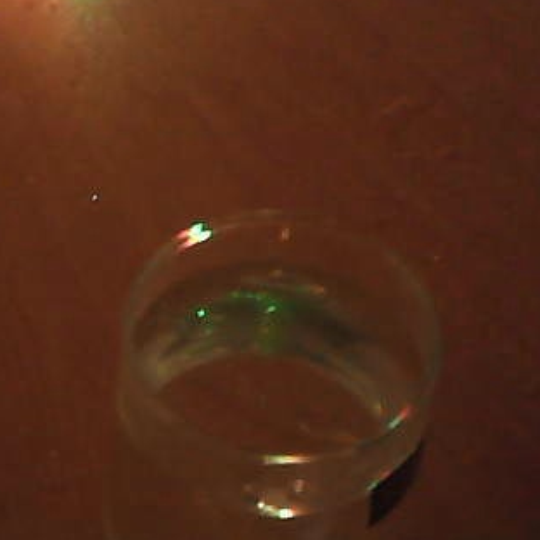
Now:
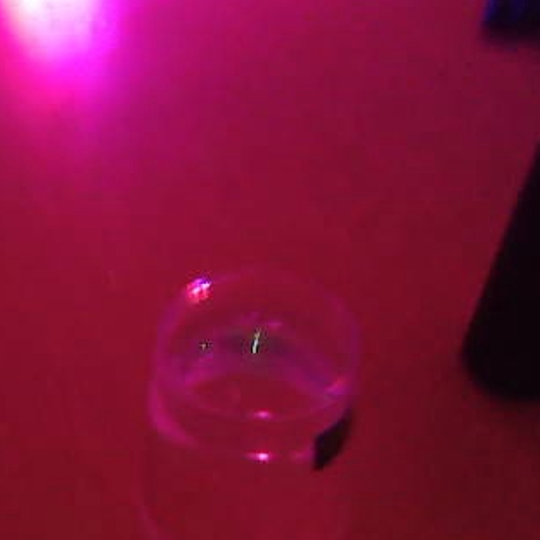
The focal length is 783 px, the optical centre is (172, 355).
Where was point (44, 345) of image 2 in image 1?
[0, 263]
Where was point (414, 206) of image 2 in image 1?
[455, 79]
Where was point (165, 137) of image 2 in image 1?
out of view
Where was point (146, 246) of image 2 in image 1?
[125, 135]
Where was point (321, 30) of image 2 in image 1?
out of view
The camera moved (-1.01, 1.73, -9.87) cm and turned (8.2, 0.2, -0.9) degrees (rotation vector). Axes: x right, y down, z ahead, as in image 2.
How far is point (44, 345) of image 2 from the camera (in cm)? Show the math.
In image 1: (0, 263)
Lens distortion: small
Without the rotation = (0, 263) rotated by (-8.2, -0.2, 0.9) degrees = (-1, 373)
Disparity in x = -1 − 44 = -45 px
Pixels from centre = -1 − 172 = -173 px
Depth = (focal length × move right − pixels from centre × move ahead) / disparity = (783 × (-1.01) − (-173) × (-9.87)) / (-45) = (-790.83 − 1707.51) / (-45) = -2498.34 / (-45) = 55.5 cm
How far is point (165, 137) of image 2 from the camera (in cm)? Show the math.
In image 1: out of view, so can't triangulate
Estimated depth ≈ 73.2 cm
